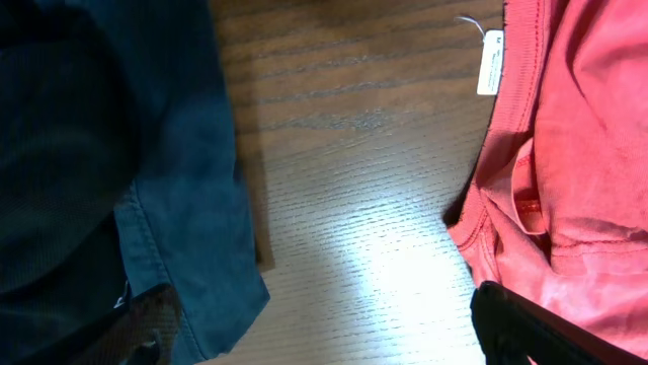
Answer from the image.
the depth at point <516, 80>?
A. 17.4 centimeters B. 82.7 centimeters C. 37.9 centimeters D. 8.0 centimeters
=> A.
Tell me the distance from the viewpoint to point <463, 52>.
A. 9.1 centimeters B. 17.4 centimeters
=> B.
Along the viewing direction, how far away is point <402, 154>?
A. 7.1 centimeters B. 11.7 centimeters C. 19.2 centimeters
=> C.
What's the distance from my viewpoint to point <217, 65>?
A. 12.5 centimeters B. 3.7 centimeters C. 5.5 centimeters D. 8.3 centimeters
=> A.
